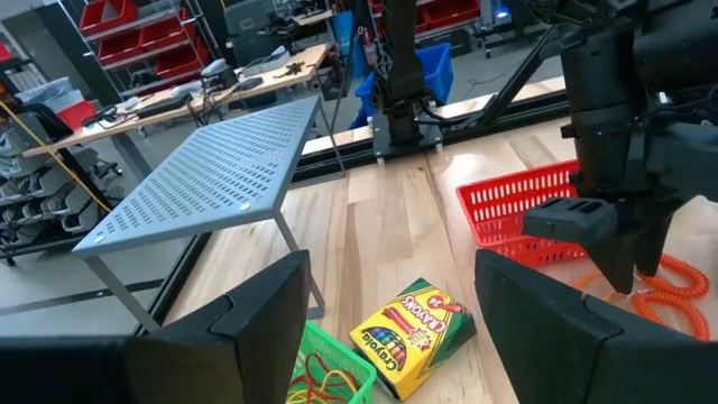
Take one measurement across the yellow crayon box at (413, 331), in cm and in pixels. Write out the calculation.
Actual size ≈ 7.5 cm
Edge pixels: (390, 302), (440, 365)
Size in the image = sqrt((440 - 390)^2 + (365 - 302)^2) = 80 px
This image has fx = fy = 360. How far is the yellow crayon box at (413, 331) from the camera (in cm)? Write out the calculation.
Depth = focal length * actual size / size in the image = 360 * 7.5 / 80 = 33.8 cm
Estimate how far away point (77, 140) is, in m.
1.985
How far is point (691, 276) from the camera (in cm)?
32.4
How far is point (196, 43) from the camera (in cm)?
395.4
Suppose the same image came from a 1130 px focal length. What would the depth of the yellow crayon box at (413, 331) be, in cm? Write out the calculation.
Depth = focal length * actual size / size in the image = 1130 * 7.5 / 80 = 105.9 cm
